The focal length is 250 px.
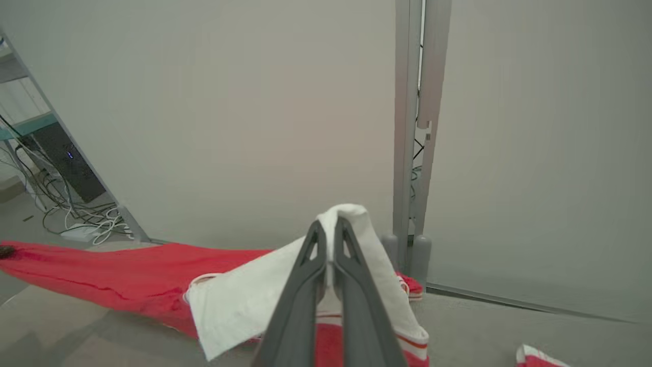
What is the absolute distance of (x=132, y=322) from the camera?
319 millimetres

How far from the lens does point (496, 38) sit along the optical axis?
28.5 cm

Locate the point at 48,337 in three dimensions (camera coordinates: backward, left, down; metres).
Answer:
(-0.319, 0.378, 0.181)

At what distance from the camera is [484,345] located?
241mm

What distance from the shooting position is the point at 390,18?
307 mm

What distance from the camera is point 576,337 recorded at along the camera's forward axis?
236 mm

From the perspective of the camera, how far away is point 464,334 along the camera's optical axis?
25.3cm

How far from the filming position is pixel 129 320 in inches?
12.72

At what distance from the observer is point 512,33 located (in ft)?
0.909

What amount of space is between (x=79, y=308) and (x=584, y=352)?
62.5cm

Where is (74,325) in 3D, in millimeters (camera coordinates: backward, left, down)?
(-329, 345, 167)

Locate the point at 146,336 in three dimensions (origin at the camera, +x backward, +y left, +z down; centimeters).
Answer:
(-29.9, 21.8, 16.1)

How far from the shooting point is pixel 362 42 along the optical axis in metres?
0.328

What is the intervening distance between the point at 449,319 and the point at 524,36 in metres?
0.332
